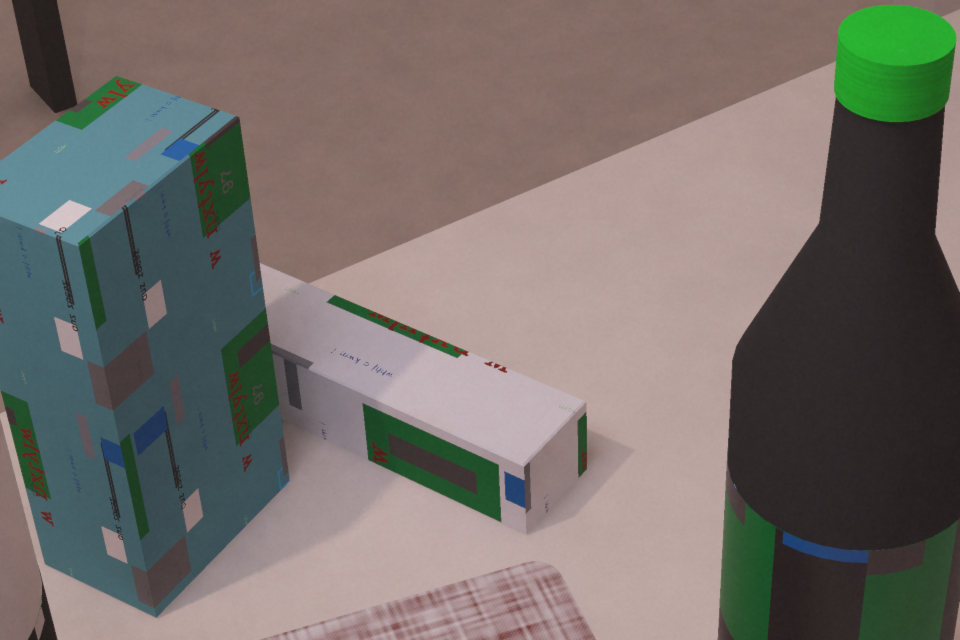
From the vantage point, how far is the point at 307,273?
2.433 metres

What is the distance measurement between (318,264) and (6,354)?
1.720 meters

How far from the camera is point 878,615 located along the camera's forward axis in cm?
60.4

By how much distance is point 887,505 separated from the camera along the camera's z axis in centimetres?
57.5

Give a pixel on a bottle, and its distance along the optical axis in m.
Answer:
[856, 375], 0.558 m

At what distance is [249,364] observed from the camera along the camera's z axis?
0.779m

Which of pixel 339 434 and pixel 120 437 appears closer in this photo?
pixel 120 437

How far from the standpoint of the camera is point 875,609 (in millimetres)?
602

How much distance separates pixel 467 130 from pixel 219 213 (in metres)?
1.941

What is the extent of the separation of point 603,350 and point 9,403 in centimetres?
27.2

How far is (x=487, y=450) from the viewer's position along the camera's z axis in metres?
0.790

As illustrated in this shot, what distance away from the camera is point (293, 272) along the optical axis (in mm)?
2436

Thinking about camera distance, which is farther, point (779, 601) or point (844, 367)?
point (779, 601)

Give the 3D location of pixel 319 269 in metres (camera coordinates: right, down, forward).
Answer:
(-0.194, -0.061, 2.438)

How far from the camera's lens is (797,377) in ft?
1.859

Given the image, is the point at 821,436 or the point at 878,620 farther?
the point at 878,620

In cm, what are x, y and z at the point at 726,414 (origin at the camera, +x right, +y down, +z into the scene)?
(10.5, 4.0, 85.7)

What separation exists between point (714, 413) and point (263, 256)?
1650 mm
